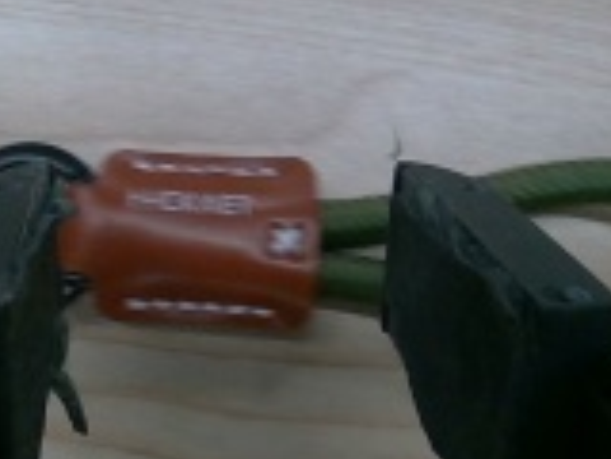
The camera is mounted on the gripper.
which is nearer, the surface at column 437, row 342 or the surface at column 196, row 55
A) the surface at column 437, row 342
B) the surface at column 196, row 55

A

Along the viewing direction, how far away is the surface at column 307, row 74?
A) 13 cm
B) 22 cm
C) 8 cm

A

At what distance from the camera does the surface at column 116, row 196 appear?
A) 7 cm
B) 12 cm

B

